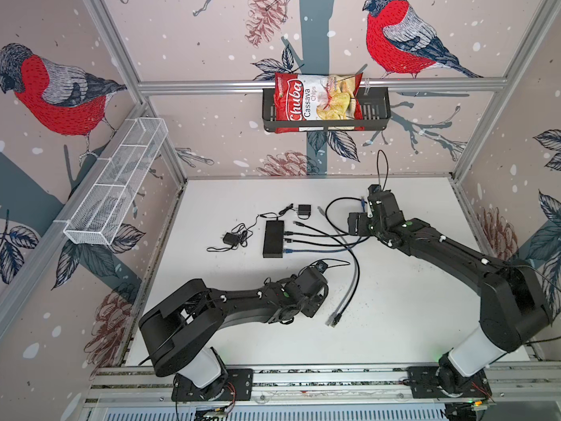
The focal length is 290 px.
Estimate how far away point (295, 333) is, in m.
0.839
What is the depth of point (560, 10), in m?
0.785
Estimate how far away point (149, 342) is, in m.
0.444
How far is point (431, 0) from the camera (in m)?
0.822
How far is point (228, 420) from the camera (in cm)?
70.0
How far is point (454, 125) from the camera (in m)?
1.108
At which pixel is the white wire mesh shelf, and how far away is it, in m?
(117, 180), 0.808 m
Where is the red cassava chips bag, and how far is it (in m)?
(296, 96), 0.907 m
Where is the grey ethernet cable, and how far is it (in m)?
(329, 317), 0.857 m
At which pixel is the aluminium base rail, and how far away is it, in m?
(517, 387), 0.743 m
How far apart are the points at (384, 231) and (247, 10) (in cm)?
73.0
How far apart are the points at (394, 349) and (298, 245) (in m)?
0.437
